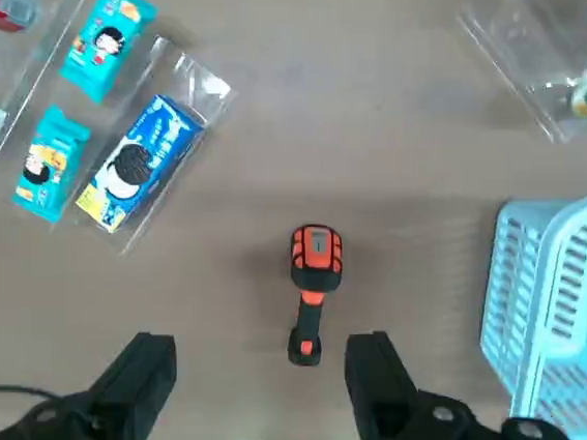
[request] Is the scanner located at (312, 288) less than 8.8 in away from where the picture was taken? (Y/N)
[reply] N
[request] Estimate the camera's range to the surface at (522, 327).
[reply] It's 495 mm away.
